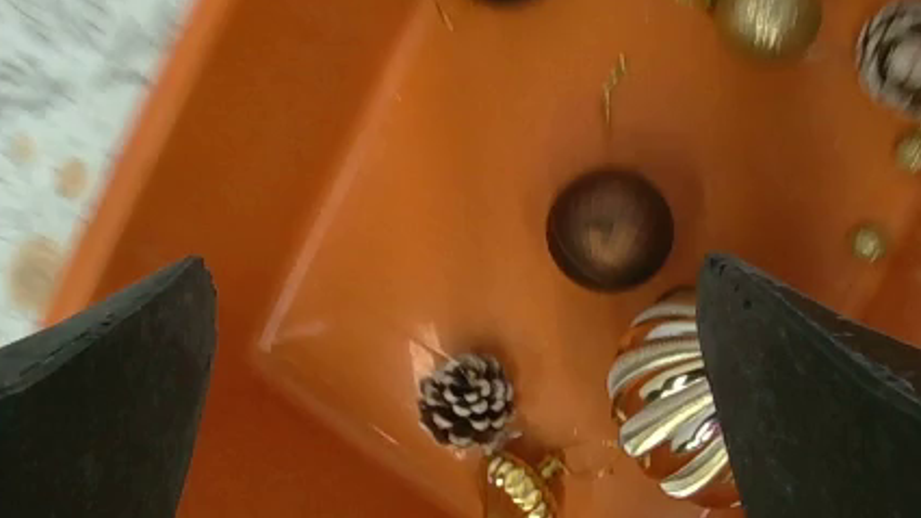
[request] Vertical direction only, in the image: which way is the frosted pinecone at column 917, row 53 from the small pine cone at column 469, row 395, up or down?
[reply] Up
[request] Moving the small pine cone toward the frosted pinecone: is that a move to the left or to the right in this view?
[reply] Right
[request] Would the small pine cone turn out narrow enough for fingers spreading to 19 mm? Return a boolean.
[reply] False
